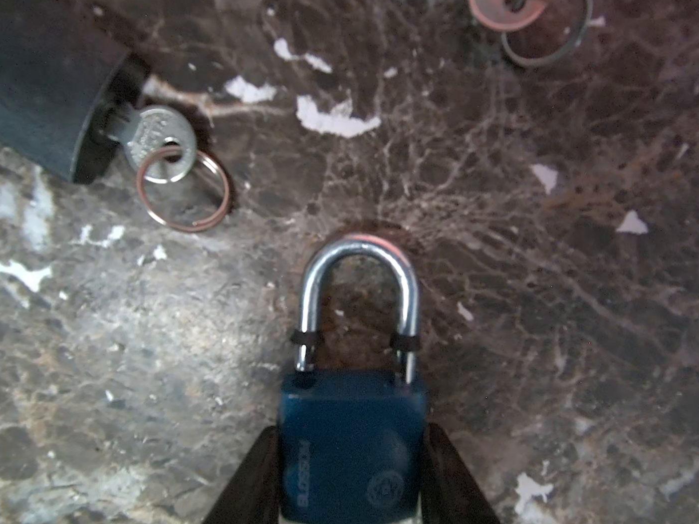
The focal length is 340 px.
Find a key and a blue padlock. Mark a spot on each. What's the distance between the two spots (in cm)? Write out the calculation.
Key: at (152, 127), depth ≈ 8.0 cm
Blue padlock: at (349, 416), depth ≈ 8.3 cm
Difference across the image ≈ 8.0 cm
Depth difference = 8.3 − 8.0 = 0.3 cm
Distance = √(difference across the image² + depth difference²) = √(8.0² + 0.3²) = 8.0 cm
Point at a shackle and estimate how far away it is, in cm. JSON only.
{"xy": [356, 244], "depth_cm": 8.5}
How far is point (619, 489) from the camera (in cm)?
10.4
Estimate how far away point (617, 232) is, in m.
0.093
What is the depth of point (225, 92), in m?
0.085
